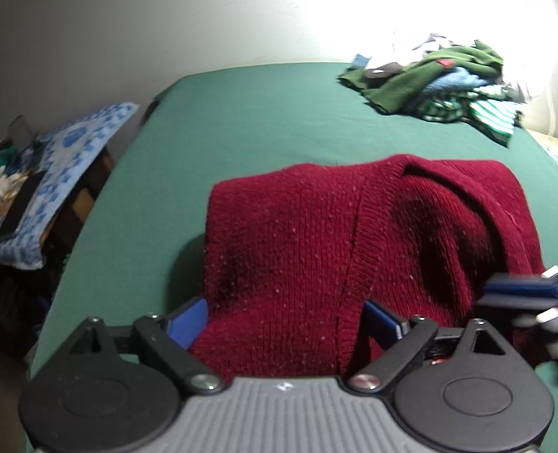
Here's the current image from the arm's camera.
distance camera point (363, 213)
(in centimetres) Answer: 15.6 cm.
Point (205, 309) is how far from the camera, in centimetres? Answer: 13.4 cm.
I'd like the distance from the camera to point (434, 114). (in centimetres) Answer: 36.5 cm.
